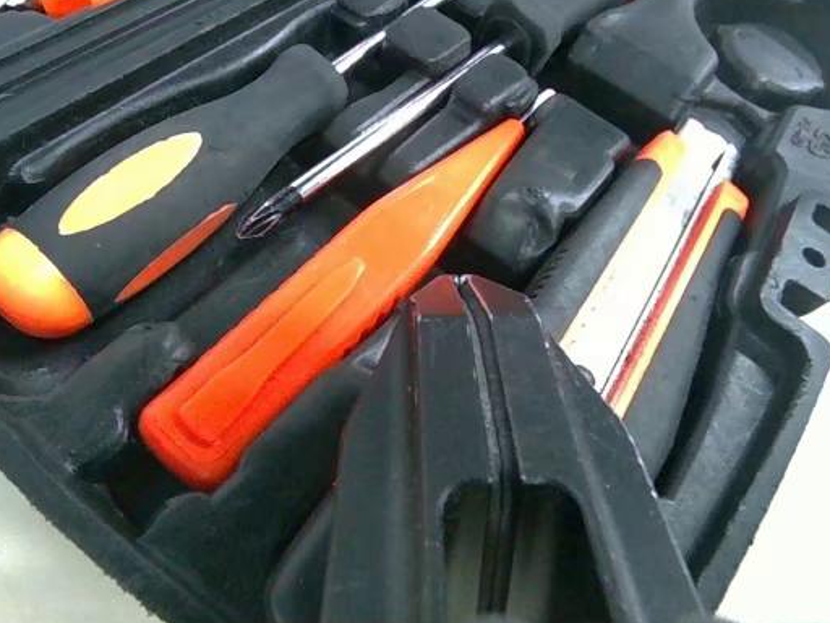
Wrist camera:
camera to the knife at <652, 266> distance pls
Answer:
Around 12.7 cm
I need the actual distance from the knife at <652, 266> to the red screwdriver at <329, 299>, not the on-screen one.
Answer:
Around 6.5 cm
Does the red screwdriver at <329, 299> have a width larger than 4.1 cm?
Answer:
Nope
